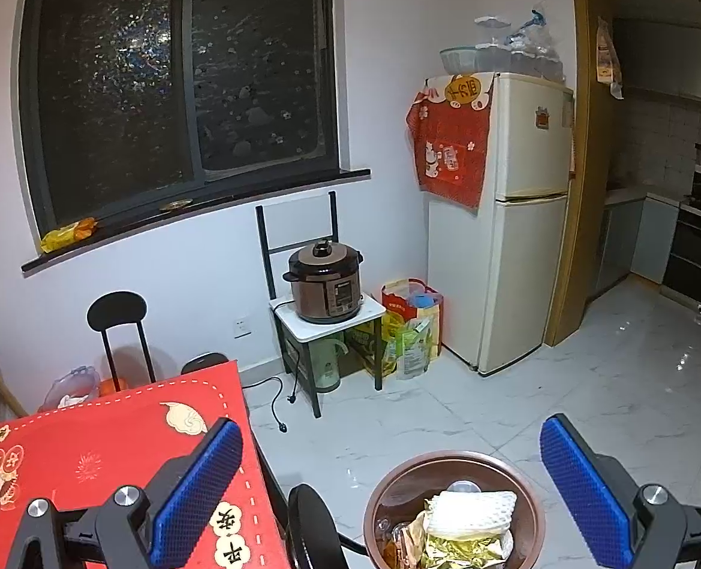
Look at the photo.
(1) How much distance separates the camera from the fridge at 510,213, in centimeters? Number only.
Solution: 131.5
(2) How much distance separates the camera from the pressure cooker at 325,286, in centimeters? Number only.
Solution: 132.7
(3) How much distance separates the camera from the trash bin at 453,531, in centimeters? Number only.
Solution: 40.1
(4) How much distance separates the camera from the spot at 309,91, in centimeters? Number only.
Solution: 154.9
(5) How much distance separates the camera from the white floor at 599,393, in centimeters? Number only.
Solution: 143.6
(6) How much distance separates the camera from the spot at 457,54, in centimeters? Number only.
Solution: 129.3
